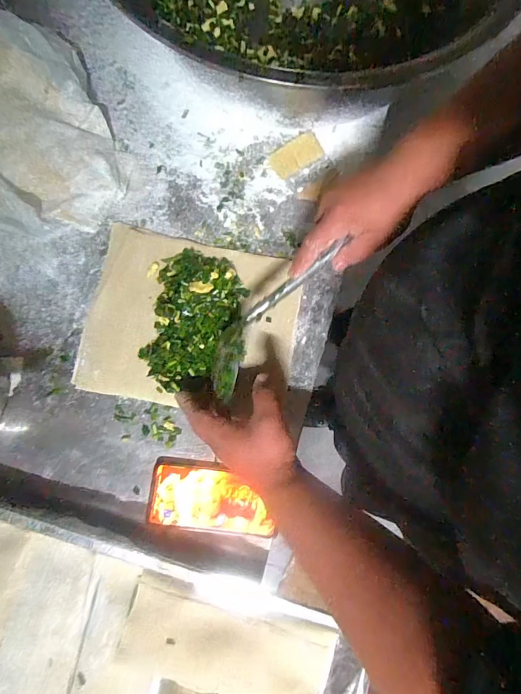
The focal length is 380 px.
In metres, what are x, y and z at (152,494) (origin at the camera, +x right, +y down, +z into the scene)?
(-0.133, 0.181, 0.476)

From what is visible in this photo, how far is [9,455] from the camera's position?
1.560 ft

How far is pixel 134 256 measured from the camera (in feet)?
1.716

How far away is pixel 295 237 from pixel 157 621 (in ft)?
1.624

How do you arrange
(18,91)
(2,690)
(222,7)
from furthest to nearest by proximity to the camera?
(222,7) → (18,91) → (2,690)

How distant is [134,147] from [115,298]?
0.745 ft

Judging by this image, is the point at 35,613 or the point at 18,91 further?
the point at 18,91

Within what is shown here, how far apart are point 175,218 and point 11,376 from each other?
0.978 ft

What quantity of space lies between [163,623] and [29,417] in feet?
0.948

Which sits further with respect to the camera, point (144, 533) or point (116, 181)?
point (116, 181)

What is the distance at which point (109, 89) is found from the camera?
56.1 cm

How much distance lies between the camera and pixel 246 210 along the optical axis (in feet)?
1.795

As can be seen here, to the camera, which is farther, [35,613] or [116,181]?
[116,181]

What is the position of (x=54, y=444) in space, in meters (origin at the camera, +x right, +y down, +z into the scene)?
(-0.258, 0.121, 0.483)

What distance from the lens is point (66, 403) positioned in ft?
1.616

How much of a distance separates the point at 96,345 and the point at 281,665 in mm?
428

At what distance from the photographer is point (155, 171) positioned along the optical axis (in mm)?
548

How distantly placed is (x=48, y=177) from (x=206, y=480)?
451mm

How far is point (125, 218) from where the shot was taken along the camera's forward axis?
535mm

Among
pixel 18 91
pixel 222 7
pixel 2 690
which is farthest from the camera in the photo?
pixel 222 7

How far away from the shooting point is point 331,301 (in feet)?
1.750

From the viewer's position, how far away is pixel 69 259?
0.520 metres

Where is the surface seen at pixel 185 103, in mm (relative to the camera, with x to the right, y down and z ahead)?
(-112, -364, 564)
